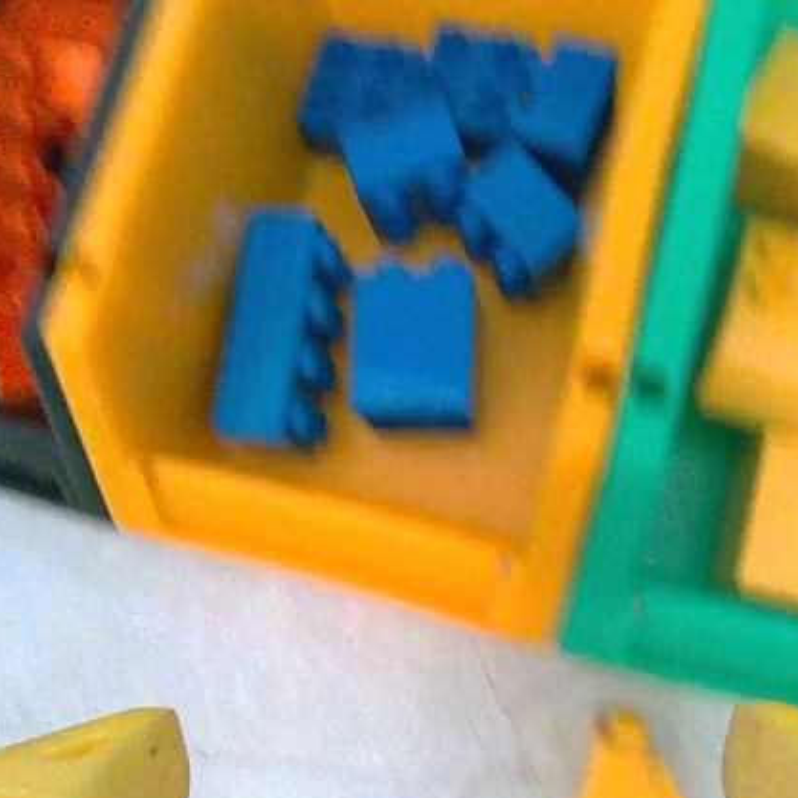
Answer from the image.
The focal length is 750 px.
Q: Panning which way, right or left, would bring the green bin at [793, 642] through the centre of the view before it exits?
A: right
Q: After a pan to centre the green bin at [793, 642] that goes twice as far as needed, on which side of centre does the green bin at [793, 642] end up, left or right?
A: left
